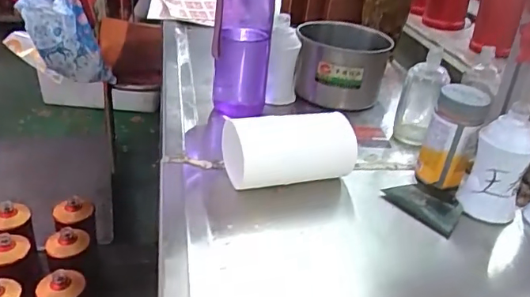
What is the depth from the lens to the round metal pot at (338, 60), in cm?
74.2
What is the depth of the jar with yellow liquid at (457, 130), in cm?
55.0
